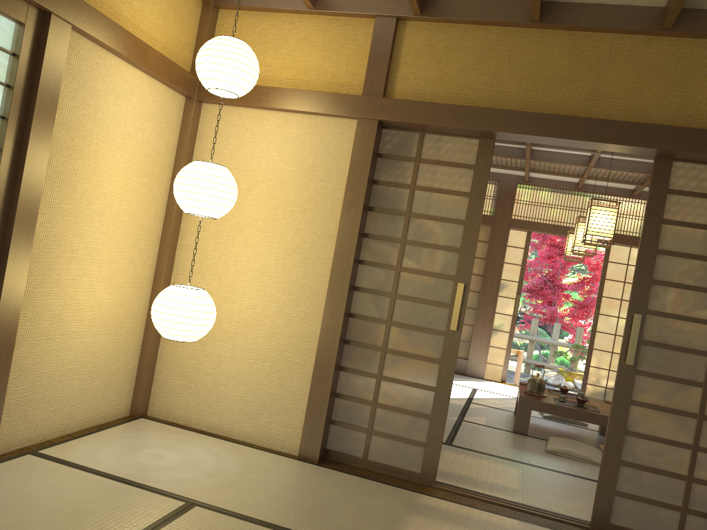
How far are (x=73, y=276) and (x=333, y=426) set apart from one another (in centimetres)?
187

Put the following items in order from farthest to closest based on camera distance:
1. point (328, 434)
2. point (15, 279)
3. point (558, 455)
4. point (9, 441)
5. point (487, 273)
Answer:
1. point (487, 273)
2. point (558, 455)
3. point (328, 434)
4. point (9, 441)
5. point (15, 279)

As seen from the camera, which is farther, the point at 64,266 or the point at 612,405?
the point at 612,405

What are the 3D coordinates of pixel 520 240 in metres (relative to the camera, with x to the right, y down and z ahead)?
(2.45, -0.36, 8.98)

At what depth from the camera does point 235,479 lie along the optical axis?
3.38m

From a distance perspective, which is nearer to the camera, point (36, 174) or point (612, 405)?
point (36, 174)

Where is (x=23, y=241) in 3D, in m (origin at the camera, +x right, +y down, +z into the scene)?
(-1.63, -0.11, 3.02)

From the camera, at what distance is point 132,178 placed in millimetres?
3820

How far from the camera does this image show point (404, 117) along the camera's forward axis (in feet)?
12.6

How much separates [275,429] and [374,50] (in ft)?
8.37

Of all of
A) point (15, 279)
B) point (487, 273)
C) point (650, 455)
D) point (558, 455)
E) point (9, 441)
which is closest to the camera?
point (15, 279)

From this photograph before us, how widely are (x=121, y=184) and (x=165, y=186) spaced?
464mm

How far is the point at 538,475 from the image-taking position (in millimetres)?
4488

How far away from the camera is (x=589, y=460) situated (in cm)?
509

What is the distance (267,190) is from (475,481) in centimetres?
240

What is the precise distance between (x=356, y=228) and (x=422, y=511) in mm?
1719

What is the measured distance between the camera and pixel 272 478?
3.48m

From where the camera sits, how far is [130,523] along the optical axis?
266 centimetres

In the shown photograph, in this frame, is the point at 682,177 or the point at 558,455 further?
the point at 558,455

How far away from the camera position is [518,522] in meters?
3.49

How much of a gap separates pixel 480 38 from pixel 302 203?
5.03 feet

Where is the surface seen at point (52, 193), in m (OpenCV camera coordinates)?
(-1.58, -0.37, 3.21)

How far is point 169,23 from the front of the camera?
3916mm
